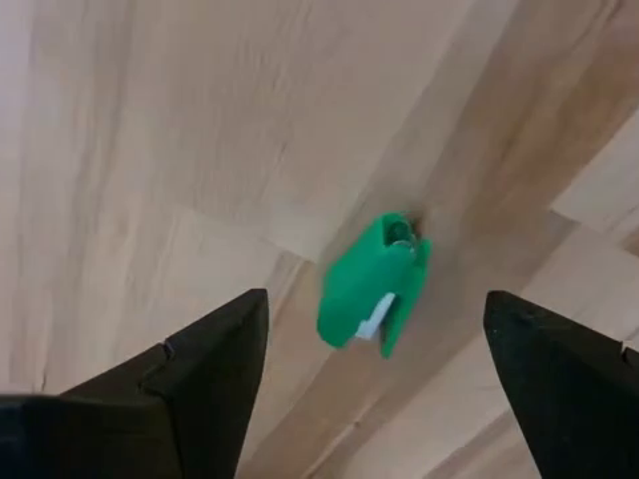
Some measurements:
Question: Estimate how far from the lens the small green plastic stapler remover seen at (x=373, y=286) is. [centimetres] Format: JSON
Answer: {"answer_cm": 11.0}

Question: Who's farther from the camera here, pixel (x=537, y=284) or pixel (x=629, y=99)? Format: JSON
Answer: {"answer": "pixel (x=537, y=284)"}

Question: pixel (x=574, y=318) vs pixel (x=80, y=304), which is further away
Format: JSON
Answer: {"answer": "pixel (x=80, y=304)"}

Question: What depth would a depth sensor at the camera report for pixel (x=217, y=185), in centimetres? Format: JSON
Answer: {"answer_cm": 12.0}

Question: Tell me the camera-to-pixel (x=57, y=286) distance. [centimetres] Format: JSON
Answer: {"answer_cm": 14.7}

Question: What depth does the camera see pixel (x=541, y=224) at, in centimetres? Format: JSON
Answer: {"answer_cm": 11.3}

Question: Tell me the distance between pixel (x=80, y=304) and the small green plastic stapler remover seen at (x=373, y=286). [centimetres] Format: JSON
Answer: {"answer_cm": 10.5}

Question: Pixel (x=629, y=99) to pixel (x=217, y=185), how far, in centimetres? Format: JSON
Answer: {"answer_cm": 10.3}

